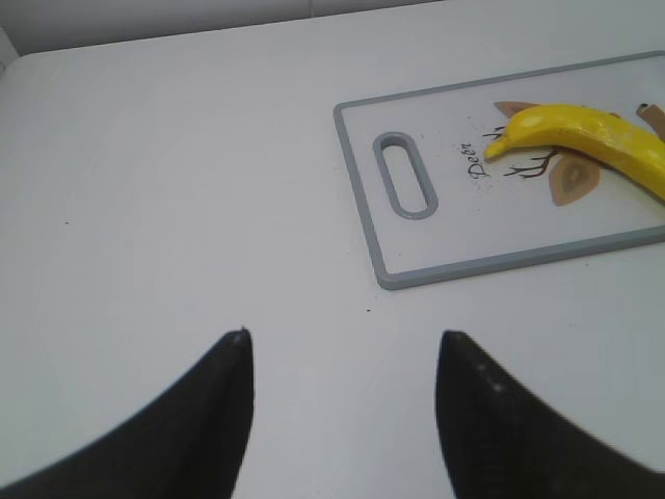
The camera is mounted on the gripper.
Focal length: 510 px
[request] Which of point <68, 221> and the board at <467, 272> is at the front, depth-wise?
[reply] the board at <467, 272>
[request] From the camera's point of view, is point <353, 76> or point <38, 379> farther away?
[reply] point <353, 76>
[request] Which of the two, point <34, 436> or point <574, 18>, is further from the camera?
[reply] point <574, 18>
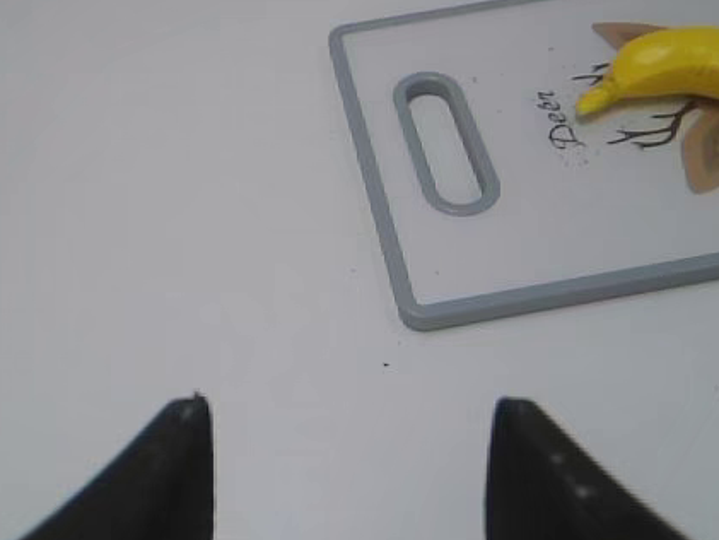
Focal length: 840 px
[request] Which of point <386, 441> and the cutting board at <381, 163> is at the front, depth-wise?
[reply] point <386, 441>
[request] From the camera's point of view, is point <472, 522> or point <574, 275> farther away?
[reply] point <574, 275>
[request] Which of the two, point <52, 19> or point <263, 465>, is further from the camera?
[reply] point <52, 19>
